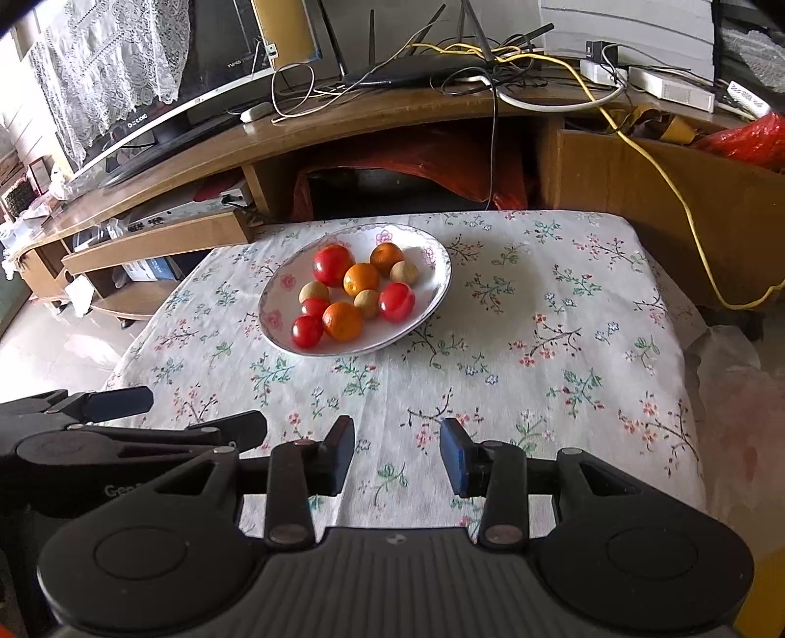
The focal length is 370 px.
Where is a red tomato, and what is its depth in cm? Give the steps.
Location: (396, 300)
Opposite edges: (397, 282), (397, 322)
Size in the image = 322 - 282 = 40 px
True size ~ 3.4 cm
Distance from the camera = focal length * true size / size in the image = 370 * 3.4 / 40 = 31.4 cm
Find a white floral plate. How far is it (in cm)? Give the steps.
Location: (279, 306)
Opposite edges: (258, 315), (451, 267)
Size in the image = sqrt((451 - 258)**2 + (315 - 267)**2) = 199 px
True size ~ 18.3 cm
Distance from the camera = focal length * true size / size in the image = 370 * 18.3 / 199 = 34.0 cm
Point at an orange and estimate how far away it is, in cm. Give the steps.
Location: (342, 320)
Opposite edges: (322, 321), (362, 321)
Size in the image = 362 - 322 = 40 px
True size ~ 3.3 cm
Distance from the camera = focal length * true size / size in the image = 370 * 3.3 / 40 = 30.5 cm
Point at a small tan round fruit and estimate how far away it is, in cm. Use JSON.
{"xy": [366, 302], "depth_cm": 31.5}
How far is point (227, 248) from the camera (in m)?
0.498
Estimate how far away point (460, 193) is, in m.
0.472
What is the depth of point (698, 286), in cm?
38.9
